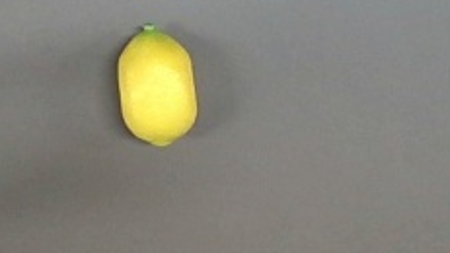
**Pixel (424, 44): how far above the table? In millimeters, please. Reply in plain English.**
Its height is 0 millimeters.

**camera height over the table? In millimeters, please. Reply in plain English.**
It's 599 millimeters up.

